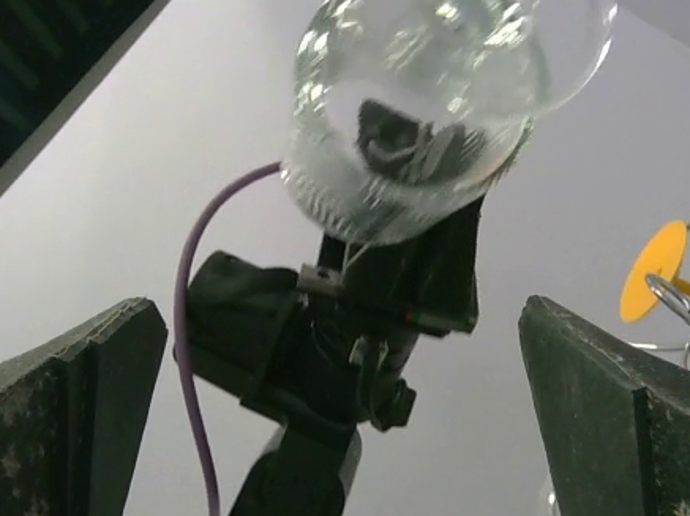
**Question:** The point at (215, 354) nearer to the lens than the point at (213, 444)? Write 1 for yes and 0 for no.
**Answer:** 1

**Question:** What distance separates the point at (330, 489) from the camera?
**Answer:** That's 338 mm.

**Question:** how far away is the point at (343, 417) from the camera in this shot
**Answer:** The point at (343, 417) sits about 343 mm away.

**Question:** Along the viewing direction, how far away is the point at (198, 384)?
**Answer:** Roughly 707 mm from the viewpoint.

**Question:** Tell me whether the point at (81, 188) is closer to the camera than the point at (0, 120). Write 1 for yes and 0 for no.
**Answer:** 1

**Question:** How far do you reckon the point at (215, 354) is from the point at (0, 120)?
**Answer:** Best guess: 2517 mm.

